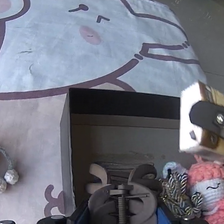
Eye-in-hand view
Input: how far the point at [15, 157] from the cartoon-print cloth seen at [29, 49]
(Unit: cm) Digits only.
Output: 15.9
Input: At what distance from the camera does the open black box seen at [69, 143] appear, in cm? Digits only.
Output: 18.1
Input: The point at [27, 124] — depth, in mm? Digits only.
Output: 252
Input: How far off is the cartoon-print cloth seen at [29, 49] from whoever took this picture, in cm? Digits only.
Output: 31.0
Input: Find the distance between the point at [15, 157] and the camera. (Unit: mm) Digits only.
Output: 229
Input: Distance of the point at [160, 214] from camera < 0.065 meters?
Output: nope
